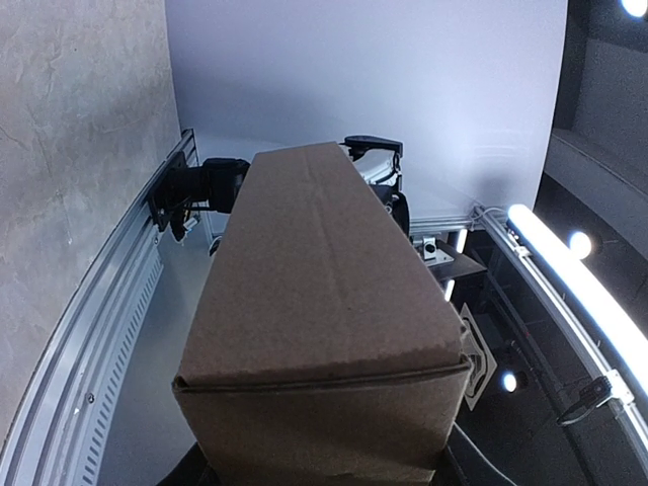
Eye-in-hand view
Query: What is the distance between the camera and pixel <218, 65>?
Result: 0.652 m.
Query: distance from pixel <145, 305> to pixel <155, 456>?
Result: 0.213 m.
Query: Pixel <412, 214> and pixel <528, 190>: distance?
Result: 0.367 m.
